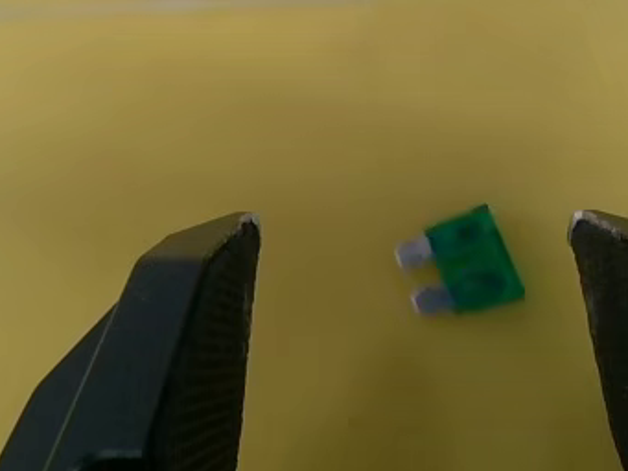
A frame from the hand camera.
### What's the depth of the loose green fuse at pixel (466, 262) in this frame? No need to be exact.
The loose green fuse at pixel (466, 262) sits about 5 inches away.

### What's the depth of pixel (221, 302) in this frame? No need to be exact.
Pixel (221, 302) sits about 3 inches away.

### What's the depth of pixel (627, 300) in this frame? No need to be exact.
Pixel (627, 300) sits about 3 inches away.

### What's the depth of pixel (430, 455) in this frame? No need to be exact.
Pixel (430, 455) sits about 4 inches away.

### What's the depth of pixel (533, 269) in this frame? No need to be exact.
Pixel (533, 269) sits about 5 inches away.

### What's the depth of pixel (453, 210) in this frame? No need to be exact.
Pixel (453, 210) sits about 5 inches away.

